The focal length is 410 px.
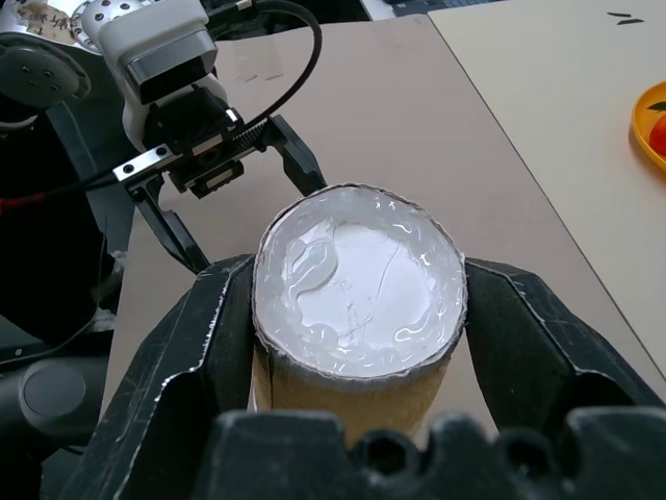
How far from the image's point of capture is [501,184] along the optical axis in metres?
0.385

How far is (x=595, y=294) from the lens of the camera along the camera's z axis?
0.312 metres

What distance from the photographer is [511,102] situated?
45.5 cm

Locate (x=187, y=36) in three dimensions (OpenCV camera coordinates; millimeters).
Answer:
(-62, -94, 181)

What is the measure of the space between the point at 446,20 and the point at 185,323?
63.8 centimetres

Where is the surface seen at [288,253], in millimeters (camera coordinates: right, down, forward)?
(-10, 1, 100)

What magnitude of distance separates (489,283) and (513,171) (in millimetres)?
348

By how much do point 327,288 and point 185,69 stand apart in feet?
0.486

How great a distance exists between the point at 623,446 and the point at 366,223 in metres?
0.069

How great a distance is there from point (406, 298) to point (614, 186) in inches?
14.78

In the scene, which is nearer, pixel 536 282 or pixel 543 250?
pixel 536 282

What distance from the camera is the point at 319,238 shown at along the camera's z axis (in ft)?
0.340

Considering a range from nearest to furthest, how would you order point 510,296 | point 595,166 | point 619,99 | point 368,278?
1. point 510,296
2. point 368,278
3. point 595,166
4. point 619,99

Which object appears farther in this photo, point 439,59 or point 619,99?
point 439,59

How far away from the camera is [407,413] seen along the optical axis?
9.5cm

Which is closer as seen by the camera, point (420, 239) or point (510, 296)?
point (510, 296)

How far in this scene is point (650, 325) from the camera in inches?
11.56

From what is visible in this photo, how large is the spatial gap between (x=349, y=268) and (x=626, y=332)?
0.291 m

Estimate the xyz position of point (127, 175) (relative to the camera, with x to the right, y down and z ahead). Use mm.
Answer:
(-105, -38, 213)

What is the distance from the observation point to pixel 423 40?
547mm

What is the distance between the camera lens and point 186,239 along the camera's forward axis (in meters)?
0.231

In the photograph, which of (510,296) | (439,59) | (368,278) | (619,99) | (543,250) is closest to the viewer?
(510,296)

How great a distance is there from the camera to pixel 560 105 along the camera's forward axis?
0.445 m
